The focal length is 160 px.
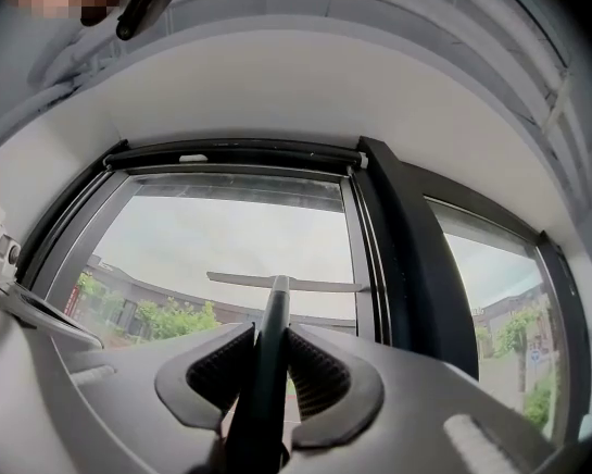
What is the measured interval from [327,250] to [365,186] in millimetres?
155

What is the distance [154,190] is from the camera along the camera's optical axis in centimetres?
39.9

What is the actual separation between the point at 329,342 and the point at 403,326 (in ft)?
0.511

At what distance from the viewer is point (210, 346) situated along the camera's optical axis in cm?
5.7

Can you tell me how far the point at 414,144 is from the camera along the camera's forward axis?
16.44 inches

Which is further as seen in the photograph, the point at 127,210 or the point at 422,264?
the point at 127,210

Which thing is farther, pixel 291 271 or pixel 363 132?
pixel 363 132

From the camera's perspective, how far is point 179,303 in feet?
0.809

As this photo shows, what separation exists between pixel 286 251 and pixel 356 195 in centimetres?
18.7

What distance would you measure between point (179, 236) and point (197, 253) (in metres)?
0.074

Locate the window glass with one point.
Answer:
(204,239)

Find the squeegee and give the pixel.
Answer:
(288, 283)

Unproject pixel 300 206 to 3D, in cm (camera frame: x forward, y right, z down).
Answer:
(39.9, 1.1, -7.6)

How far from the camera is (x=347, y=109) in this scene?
1.221 feet

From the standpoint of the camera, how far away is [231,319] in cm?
23.4

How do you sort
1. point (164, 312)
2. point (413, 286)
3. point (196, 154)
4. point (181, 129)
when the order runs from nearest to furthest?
point (413, 286) < point (164, 312) < point (196, 154) < point (181, 129)

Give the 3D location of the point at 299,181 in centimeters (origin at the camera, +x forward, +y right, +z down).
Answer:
(44.9, 1.1, -15.7)

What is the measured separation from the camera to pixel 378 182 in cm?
31.6

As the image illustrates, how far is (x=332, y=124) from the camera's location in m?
0.409
